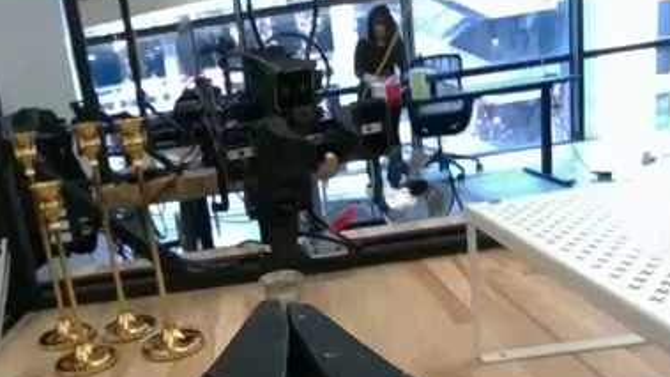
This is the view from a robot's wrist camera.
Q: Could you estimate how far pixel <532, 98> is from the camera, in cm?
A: about 491.0 centimetres
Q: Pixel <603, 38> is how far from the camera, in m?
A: about 4.892 metres
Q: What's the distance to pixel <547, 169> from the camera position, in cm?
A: about 475.4 centimetres
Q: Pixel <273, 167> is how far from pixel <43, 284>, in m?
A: about 0.404 metres
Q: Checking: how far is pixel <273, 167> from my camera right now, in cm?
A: about 59.6 centimetres
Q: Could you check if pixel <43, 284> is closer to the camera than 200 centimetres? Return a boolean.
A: true
